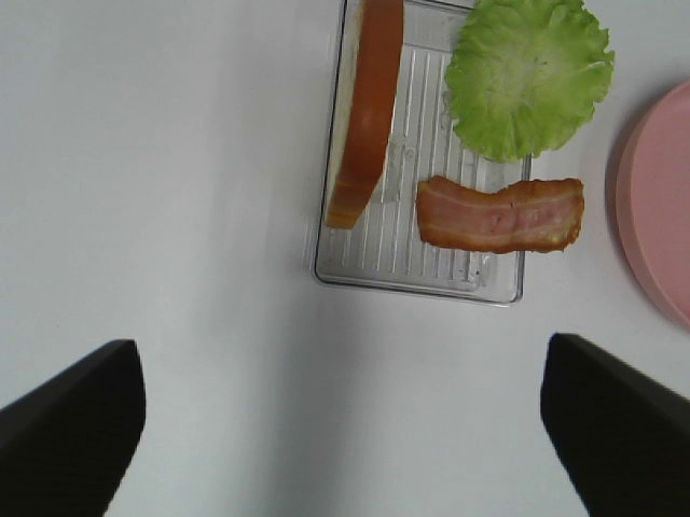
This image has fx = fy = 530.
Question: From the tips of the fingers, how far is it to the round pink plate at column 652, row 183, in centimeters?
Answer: 37.2 centimeters

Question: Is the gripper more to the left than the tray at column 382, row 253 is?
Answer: Yes

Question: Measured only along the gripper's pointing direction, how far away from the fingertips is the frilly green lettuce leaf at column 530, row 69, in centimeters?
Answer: 25.6 centimeters

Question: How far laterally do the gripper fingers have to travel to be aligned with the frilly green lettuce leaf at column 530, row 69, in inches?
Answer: 4.9 inches to the right

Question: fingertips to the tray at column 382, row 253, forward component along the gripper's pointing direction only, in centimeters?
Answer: 23.8 centimeters

